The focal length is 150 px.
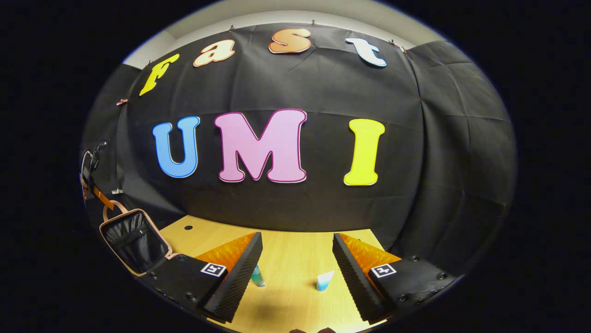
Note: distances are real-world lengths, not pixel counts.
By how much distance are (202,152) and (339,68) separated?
2.380 ft

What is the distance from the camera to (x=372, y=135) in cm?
54.1

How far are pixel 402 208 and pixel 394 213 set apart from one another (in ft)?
0.19

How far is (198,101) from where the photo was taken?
19.30 inches

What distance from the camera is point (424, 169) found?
1.838 ft

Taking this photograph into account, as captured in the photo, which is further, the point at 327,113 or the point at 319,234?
the point at 319,234

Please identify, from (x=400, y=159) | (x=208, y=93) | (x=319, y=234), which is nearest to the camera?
(x=208, y=93)

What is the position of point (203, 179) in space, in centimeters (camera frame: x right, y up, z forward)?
(-42.0, -4.7, 57.9)

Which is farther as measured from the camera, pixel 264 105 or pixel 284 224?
pixel 284 224

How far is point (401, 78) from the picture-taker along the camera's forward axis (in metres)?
0.49

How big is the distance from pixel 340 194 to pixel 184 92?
92.5 centimetres

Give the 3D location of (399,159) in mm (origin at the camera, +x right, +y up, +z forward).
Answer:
(478, 56, 569)

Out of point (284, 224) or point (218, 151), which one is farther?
point (284, 224)

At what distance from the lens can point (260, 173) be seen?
0.57 meters

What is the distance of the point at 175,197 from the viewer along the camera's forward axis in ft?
2.02

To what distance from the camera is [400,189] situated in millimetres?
599

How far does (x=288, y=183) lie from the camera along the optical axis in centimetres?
58.1

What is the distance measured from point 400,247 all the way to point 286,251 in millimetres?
693

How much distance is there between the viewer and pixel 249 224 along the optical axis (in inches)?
25.40

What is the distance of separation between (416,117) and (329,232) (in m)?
0.82

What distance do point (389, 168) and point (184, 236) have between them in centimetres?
106.4

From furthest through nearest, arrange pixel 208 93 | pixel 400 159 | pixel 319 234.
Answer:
pixel 319 234 > pixel 400 159 > pixel 208 93

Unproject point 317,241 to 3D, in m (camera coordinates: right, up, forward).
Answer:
(0.099, -0.373, 0.611)
